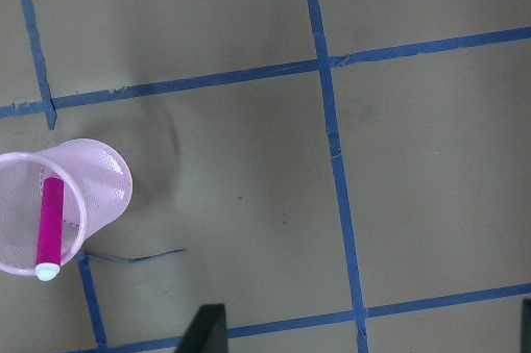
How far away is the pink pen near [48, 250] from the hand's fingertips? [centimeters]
28.1cm.

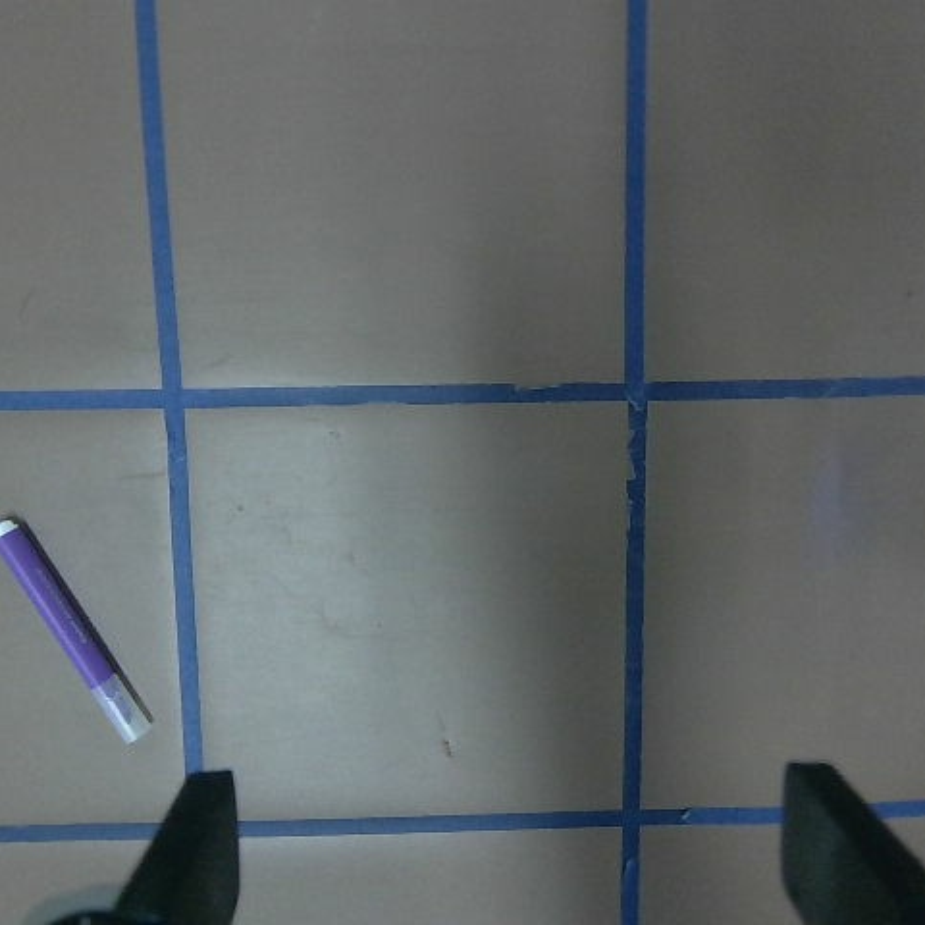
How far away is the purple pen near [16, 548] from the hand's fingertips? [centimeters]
37.9cm.

